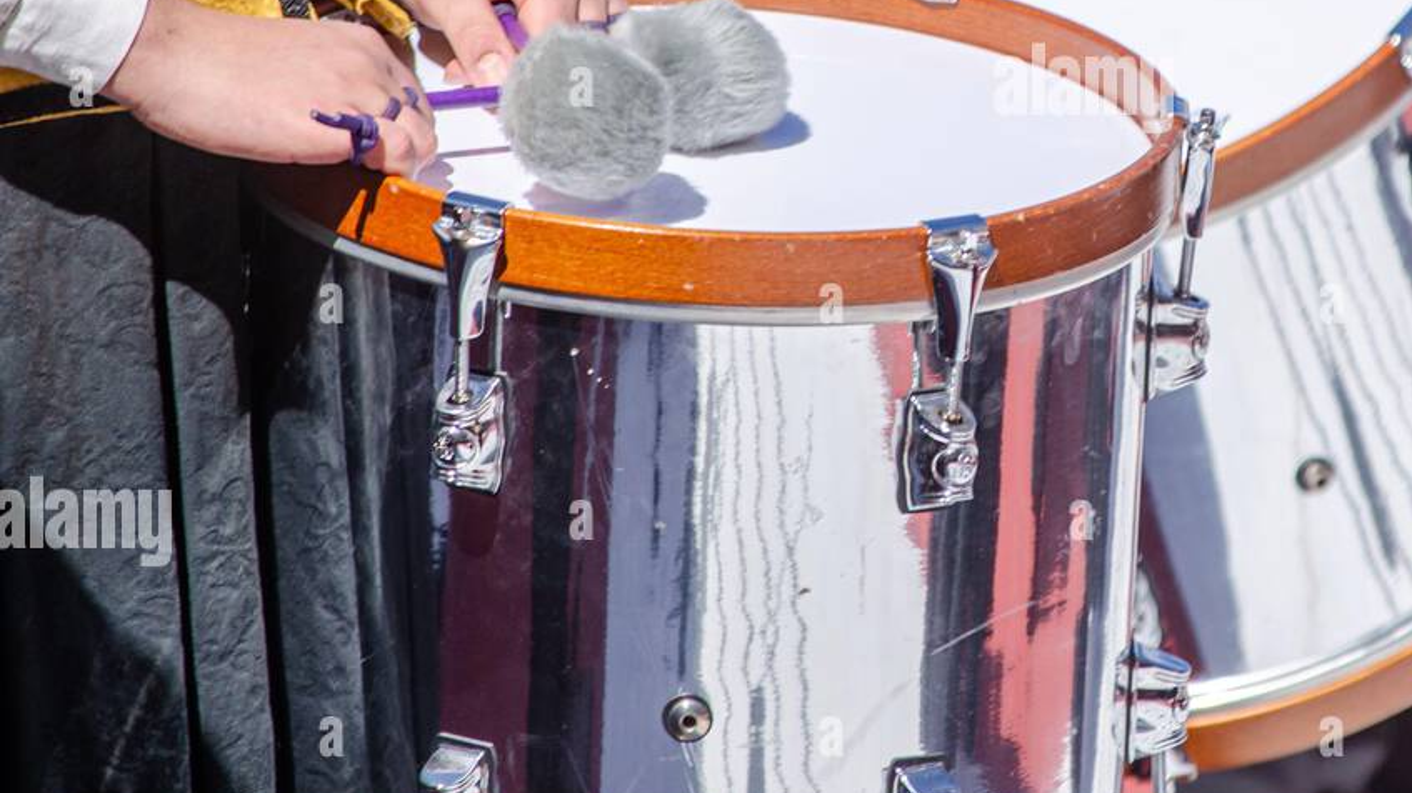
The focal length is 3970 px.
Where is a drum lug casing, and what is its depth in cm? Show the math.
Position in the image: (944, 402)
Edges: (929, 512), (962, 219)
Apparent size = sqrt((962 - 929)^2 + (512 - 219)^2) = 295 px
Real size: about 9.9 cm
Distance = focal length * real size / apparent size = 3970 * 9.9 / 295 = 133.2 cm
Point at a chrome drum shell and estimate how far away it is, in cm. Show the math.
Position in the image: (777, 552)
Edges: (432, 518), (1127, 583)
Apparent size = sqrt((1127 - 432)^2 + (583 - 518)^2) = 698 px
Real size: about 23.6 cm
Distance = focal length * real size / apparent size = 3970 * 23.6 / 698 = 134.2 cm
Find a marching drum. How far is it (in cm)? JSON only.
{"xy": [1327, 155], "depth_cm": 157.3}
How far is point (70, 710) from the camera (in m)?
1.35
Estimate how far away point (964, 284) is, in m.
1.30
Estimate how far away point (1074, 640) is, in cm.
141.3
